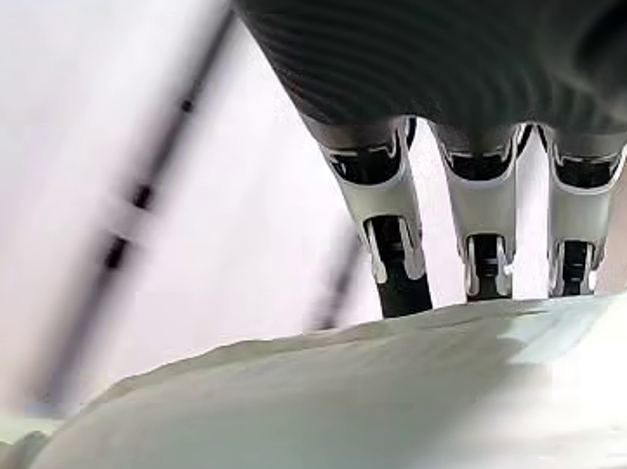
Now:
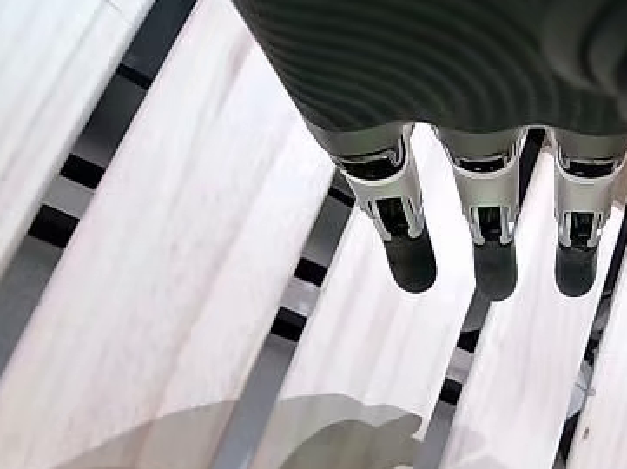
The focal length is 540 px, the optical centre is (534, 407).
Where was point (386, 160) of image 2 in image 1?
on the gripper
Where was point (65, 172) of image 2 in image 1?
out of view
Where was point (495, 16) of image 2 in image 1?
on the gripper
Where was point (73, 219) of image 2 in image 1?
out of view
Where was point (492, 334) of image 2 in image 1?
hidden
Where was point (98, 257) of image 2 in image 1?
out of view
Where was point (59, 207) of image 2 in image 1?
out of view
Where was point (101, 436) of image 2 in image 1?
out of view
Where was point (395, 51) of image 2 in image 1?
on the gripper
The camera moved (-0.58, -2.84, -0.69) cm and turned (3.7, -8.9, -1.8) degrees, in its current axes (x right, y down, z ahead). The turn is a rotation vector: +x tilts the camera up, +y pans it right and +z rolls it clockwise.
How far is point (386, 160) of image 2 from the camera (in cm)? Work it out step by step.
In image 1: it moves with the camera, so can't triangulate
Estimated depth ≈ 11.6 cm
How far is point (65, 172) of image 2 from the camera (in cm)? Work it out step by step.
In image 1: out of view, so can't triangulate
Estimated depth ≈ 16.6 cm
